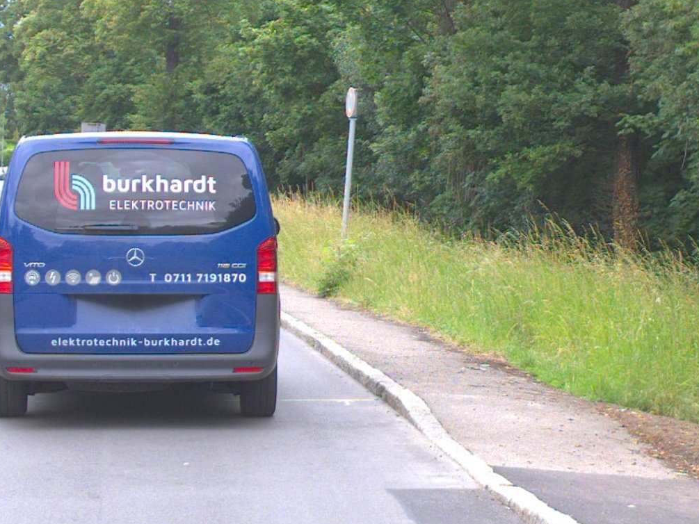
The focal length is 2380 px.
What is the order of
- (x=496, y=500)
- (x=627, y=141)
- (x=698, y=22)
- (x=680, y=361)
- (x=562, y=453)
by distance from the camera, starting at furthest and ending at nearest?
(x=627, y=141)
(x=698, y=22)
(x=680, y=361)
(x=562, y=453)
(x=496, y=500)

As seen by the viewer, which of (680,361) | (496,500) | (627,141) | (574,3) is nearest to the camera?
(496,500)

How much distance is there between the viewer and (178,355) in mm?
14347

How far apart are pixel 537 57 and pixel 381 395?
30552mm

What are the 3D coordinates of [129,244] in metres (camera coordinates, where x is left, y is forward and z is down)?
(1.32, 14.30, -0.10)

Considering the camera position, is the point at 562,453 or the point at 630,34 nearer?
the point at 562,453

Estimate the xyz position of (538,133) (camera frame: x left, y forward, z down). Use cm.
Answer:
(-378, 4775, -256)

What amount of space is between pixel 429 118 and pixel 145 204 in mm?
43667

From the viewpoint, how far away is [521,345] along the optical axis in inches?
854

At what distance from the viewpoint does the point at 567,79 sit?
46712 mm

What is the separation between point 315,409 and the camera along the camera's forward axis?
1625 centimetres

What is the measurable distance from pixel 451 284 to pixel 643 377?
25.2 feet

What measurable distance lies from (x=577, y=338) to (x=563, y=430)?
657 centimetres

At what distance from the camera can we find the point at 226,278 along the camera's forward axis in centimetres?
1434

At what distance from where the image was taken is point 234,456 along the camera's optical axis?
13.6 meters

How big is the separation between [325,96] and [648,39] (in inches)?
1144

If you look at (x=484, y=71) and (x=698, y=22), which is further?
(x=484, y=71)

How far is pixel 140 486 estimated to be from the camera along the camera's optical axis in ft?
39.6

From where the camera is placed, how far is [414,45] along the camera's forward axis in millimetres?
56634

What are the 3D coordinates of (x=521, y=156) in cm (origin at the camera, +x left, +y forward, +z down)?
(-361, 4995, -219)

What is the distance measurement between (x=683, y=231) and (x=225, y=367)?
33021 mm

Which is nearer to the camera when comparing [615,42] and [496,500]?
[496,500]

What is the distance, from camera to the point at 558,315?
2294cm
